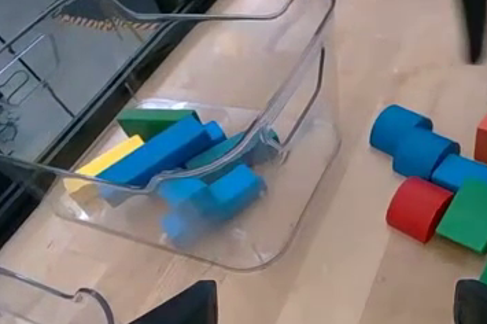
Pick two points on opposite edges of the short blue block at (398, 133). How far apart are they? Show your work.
Actual size: about 3.3 cm
Edges: (390, 154), (409, 110)
Apparent size = sqrt((409 - 390)^2 + (154 - 110)^2) = 48 px
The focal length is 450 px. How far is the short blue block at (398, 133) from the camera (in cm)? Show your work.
Depth = focal length * actual size / apparent size = 450 * 3.3 / 48 = 30.9 cm
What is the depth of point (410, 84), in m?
0.36
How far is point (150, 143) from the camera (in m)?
0.34
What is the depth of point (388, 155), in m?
0.32
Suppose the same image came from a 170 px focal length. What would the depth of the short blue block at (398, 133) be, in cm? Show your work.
Depth = focal length * actual size / apparent size = 170 * 3.3 / 48 = 11.7 cm
